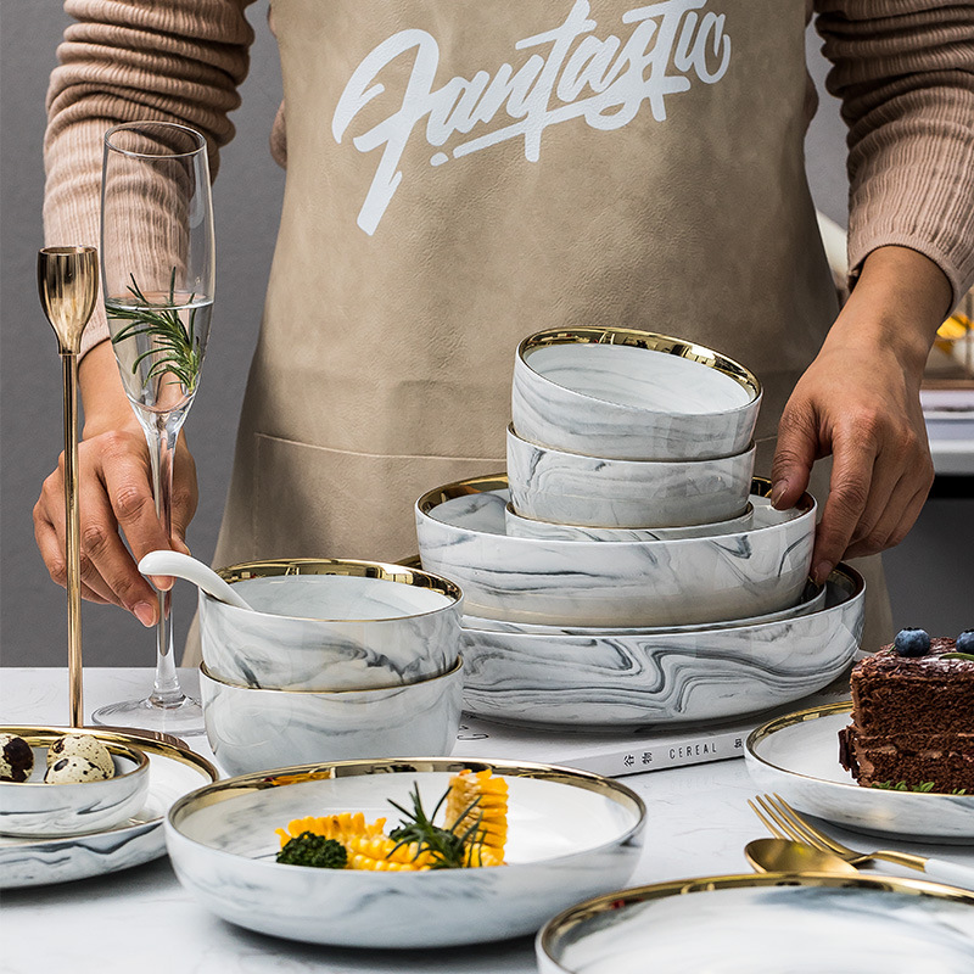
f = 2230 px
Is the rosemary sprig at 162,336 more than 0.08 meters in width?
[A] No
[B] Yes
[A] No
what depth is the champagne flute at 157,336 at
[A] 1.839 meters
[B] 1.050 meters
[B] 1.050 meters
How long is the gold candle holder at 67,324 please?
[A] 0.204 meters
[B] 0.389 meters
[A] 0.204 meters
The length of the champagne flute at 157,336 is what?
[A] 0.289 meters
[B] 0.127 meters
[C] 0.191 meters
[A] 0.289 meters
